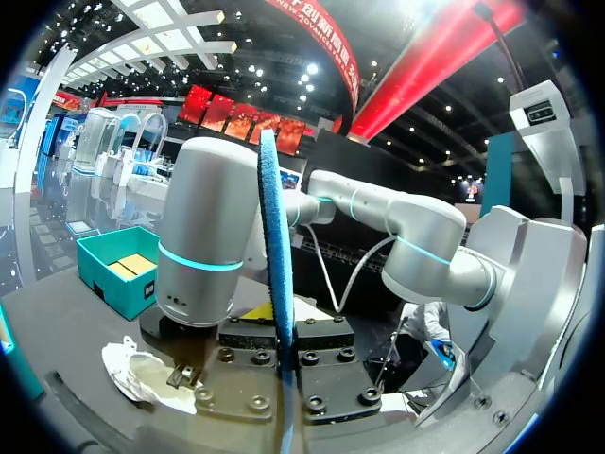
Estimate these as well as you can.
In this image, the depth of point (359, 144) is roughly 2.18 metres.
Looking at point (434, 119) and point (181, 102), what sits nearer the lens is point (434, 119).
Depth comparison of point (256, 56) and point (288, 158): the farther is point (288, 158).
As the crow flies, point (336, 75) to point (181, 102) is 5.56 metres.
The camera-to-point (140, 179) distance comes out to 4.07 metres.
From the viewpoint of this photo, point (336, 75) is 4.07 metres away.
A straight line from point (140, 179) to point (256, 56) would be 4.67 metres long.
